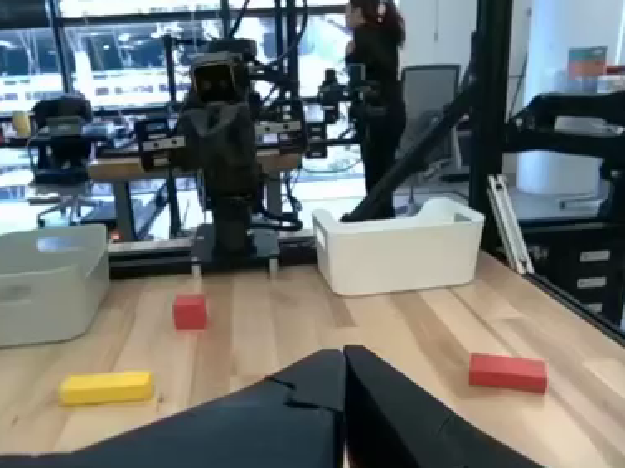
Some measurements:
sideways move needed to align with the yellow block? Answer in a sentence.
It's 17.8 cm to the left.
Approach-axis distance from fingertips to the yellow block, please. Answer in a sentence.
That'd be 29.4 cm.
